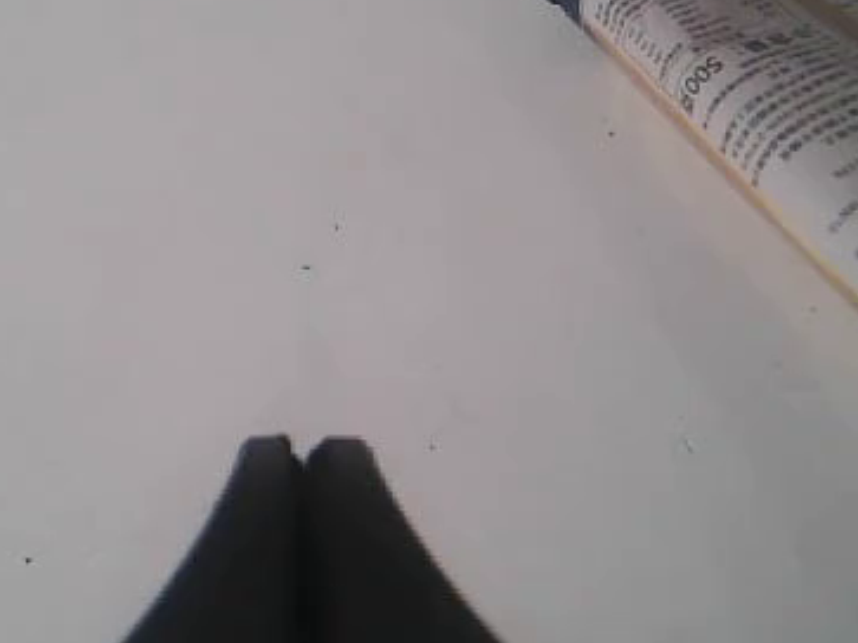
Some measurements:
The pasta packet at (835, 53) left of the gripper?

no

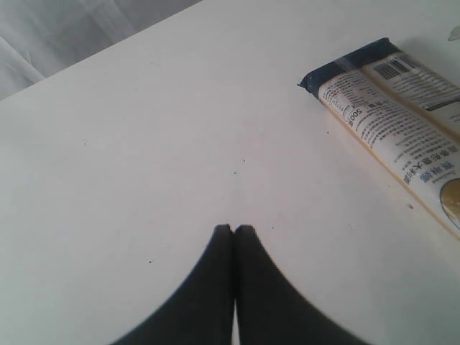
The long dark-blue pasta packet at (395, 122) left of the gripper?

no

